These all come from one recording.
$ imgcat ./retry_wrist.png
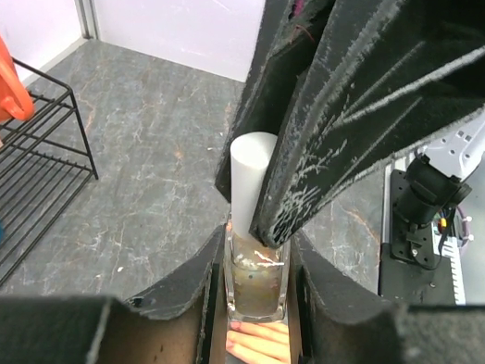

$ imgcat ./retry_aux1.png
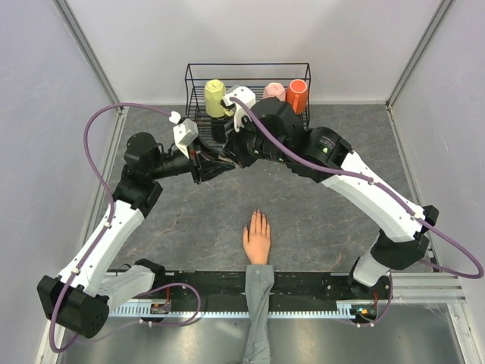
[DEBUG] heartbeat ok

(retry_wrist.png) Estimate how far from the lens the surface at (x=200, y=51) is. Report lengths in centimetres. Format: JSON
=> {"value_cm": 84.5}
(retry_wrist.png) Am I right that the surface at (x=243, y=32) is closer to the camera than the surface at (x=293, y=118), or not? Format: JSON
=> {"value": false}
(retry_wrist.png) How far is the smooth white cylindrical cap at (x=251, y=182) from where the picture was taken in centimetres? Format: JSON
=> {"value_cm": 9.7}
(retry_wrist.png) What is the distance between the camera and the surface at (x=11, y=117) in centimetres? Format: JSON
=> {"value_cm": 45.1}
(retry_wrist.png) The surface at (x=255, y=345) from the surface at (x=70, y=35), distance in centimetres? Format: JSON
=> {"value_cm": 79.0}
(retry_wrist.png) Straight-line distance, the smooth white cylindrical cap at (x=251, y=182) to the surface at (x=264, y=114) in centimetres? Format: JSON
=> {"value_cm": 1.9}
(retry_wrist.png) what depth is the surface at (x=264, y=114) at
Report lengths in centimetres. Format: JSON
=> {"value_cm": 10.0}
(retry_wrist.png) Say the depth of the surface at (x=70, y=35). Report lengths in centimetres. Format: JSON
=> {"value_cm": 84.8}
